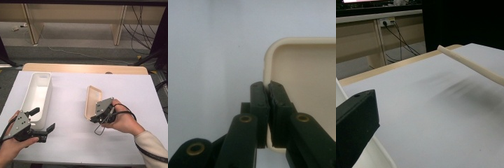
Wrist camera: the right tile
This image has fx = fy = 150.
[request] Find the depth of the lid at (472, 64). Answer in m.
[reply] 0.258 m
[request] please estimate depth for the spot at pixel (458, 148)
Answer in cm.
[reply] 22.5 cm
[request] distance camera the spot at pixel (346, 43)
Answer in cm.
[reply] 148.1 cm
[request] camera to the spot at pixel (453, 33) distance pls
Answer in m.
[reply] 1.393 m
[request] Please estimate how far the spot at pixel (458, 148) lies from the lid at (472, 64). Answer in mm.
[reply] 141 mm
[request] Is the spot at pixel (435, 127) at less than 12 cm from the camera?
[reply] no
